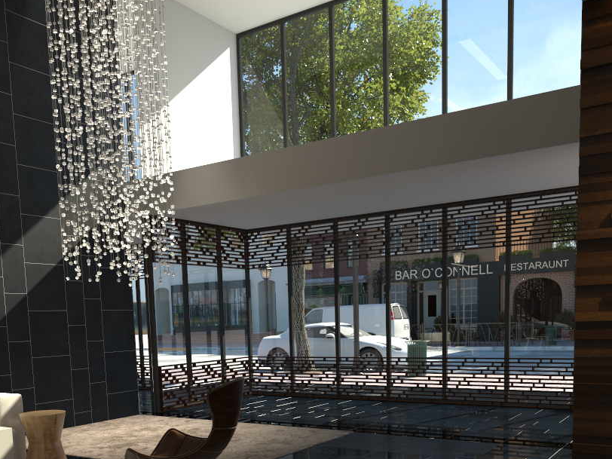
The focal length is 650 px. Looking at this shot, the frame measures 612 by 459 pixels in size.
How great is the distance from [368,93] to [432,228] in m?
2.26

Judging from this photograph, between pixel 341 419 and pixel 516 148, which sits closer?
pixel 516 148

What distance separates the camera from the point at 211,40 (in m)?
11.2

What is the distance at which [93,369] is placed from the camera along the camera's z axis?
822cm

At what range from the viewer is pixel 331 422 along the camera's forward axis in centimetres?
771

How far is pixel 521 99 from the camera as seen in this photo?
680cm

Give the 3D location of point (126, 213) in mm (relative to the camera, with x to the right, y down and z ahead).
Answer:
(-1901, -165, 7096)

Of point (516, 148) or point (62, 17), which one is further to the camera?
point (62, 17)

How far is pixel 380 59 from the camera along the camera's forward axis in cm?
1031

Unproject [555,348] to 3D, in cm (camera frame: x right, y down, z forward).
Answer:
(324, 153, 849)

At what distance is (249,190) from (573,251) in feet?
13.6

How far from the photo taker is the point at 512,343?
8.79 metres

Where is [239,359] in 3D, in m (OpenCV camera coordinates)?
(-1.12, 2.14, 10.83)

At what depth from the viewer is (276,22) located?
11335 mm

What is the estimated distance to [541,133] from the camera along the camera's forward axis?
6.66 m

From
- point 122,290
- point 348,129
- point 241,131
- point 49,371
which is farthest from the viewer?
point 241,131

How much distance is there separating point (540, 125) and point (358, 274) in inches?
159

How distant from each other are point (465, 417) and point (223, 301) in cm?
449

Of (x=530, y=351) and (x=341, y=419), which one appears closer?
(x=341, y=419)

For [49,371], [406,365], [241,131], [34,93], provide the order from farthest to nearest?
[241,131] > [406,365] > [34,93] > [49,371]

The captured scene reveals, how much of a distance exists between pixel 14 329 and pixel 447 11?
7.00 meters

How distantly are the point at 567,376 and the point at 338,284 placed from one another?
3.61 m

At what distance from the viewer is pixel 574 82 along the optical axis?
8.85 m
